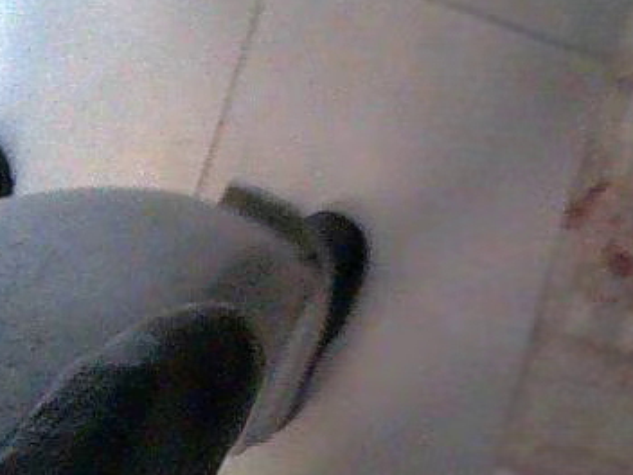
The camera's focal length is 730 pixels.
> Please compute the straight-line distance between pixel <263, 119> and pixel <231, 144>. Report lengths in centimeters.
Best guess: 3.3 cm.
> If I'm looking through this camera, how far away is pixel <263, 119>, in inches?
Approximately 23.7 in.
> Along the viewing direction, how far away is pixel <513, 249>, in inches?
23.0 in, roughly.
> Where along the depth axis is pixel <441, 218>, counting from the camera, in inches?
Roughly 23.2 in.
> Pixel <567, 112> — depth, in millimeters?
573 mm, roughly.
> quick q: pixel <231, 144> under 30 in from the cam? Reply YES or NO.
YES
